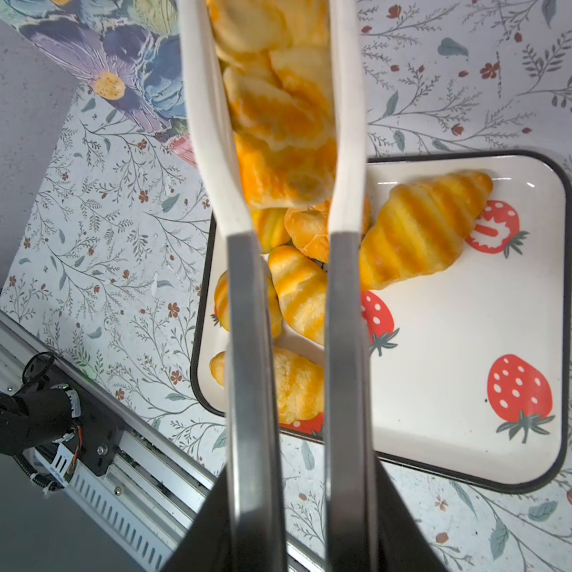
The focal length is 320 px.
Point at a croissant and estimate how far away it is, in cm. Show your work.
Pixel: (420, 229)
Opposite edges: (381, 210), (460, 251)
Apparent size = sqrt((460 - 381)^2 + (251 - 210)^2) = 89 px
Actual size: about 7.4 cm
Distance = focal length * actual size / apparent size = 320 * 7.4 / 89 = 26.6 cm
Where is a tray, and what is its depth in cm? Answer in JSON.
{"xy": [468, 332], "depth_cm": 28.6}
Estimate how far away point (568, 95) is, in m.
0.286
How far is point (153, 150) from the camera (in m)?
0.455
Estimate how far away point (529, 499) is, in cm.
25.8
